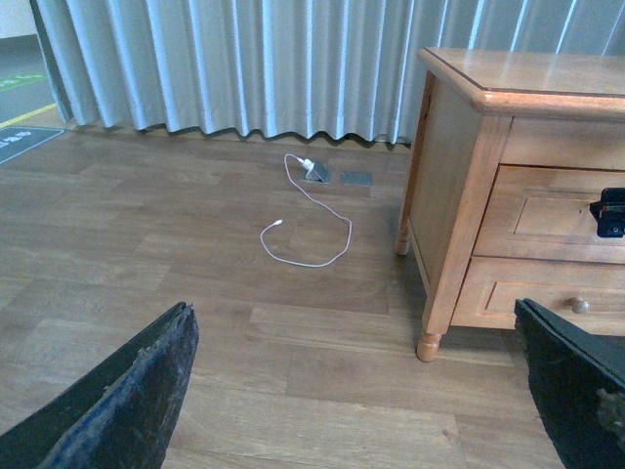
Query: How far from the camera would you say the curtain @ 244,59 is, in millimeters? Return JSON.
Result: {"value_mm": 1670}
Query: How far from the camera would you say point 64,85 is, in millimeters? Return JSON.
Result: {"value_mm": 1765}
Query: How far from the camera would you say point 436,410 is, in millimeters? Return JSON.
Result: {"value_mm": 677}
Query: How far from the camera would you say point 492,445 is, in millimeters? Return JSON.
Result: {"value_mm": 625}
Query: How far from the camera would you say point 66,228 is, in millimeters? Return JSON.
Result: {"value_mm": 1169}
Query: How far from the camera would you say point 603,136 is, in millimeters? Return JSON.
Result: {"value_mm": 483}
